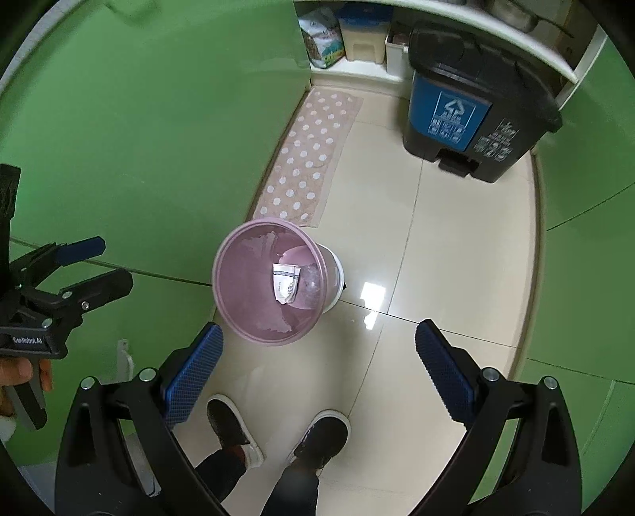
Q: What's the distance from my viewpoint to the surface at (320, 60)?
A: The camera is 67.2 cm from the surface at (320, 60).
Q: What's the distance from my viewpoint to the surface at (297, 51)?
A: The camera is 58.1 cm from the surface at (297, 51).
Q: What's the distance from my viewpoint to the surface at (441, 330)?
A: The camera is 58.8 cm from the surface at (441, 330).
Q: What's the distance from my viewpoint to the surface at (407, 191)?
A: The camera is 67.5 cm from the surface at (407, 191).
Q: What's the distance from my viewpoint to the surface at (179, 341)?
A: The camera is 50.8 cm from the surface at (179, 341).
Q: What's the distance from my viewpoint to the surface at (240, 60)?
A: The camera is 39.2 cm from the surface at (240, 60).
